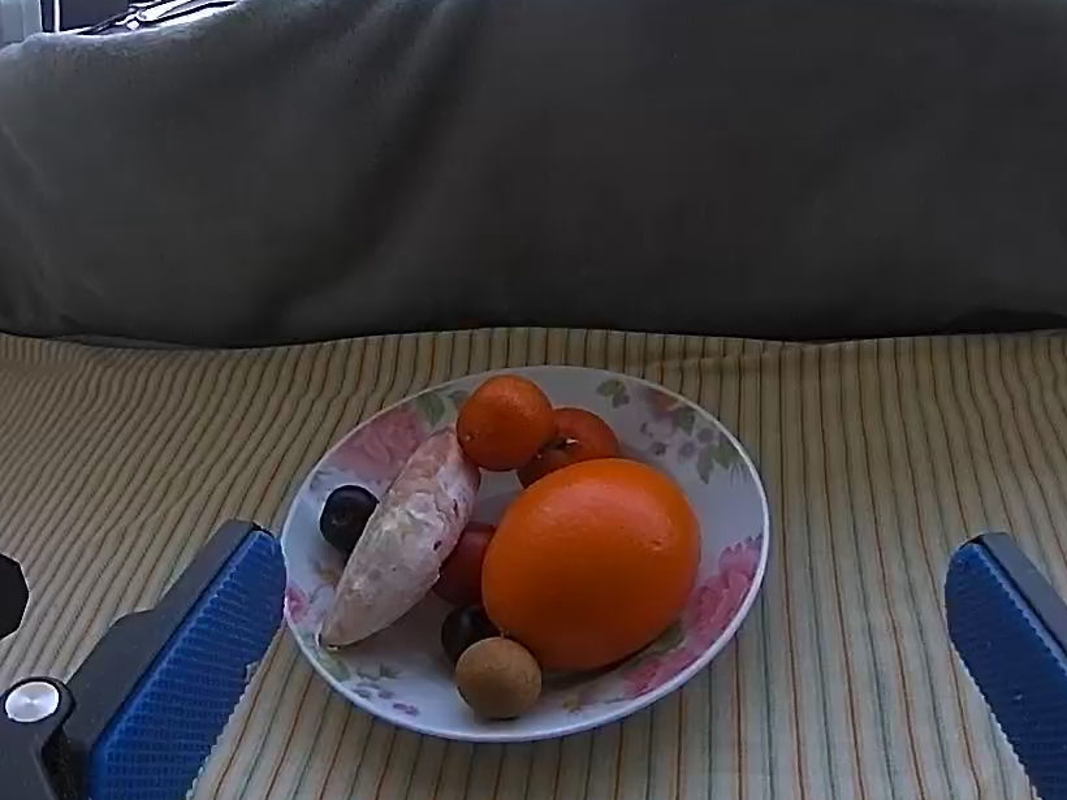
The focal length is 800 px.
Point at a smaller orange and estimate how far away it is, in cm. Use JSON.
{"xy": [506, 420], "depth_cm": 28.0}
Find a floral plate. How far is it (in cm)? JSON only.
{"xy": [397, 674], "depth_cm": 23.5}
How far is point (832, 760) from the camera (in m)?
0.215
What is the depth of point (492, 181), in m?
0.371
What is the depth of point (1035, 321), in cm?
37.2
